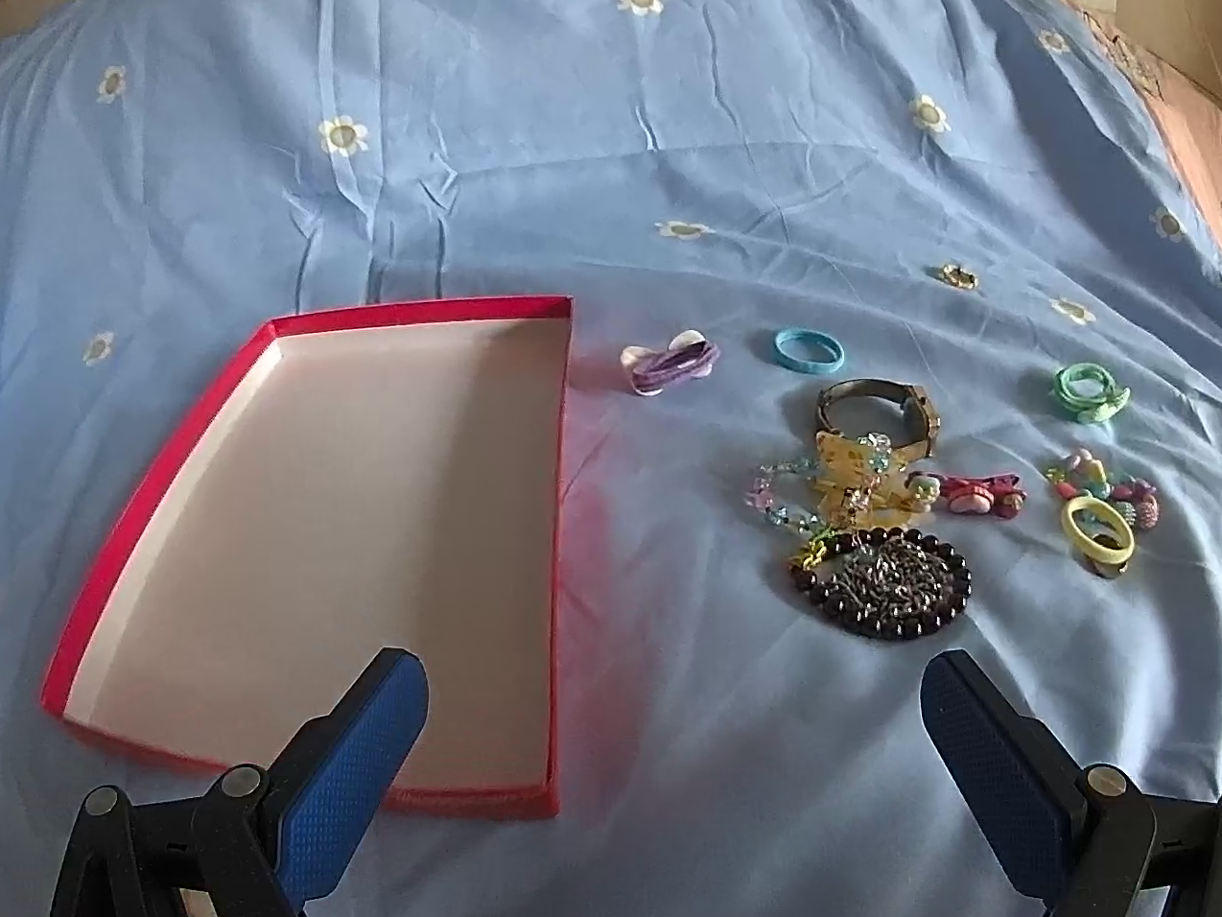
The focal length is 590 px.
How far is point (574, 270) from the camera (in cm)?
37.9
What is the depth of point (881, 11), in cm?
47.6
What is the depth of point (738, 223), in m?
0.456
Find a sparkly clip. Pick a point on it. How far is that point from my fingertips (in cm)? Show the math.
Where the fingertips would meet: pixel (674, 641), depth ~ 13.1 cm
Sparkly clip: pixel (689, 359), depth ~ 30.4 cm
Ahead = object depth - fingertip depth = 30.4 - 13.1 = 17.3 cm
Right of the fingertips ~ 0.7 cm
Down from the fingertips ~ -10.1 cm
Total distance = sqrt(ahead**2 + right**2 + down**2) = sqrt(17.3**2 + 0.7**2 + (-10.1)**2) = 20.0 cm
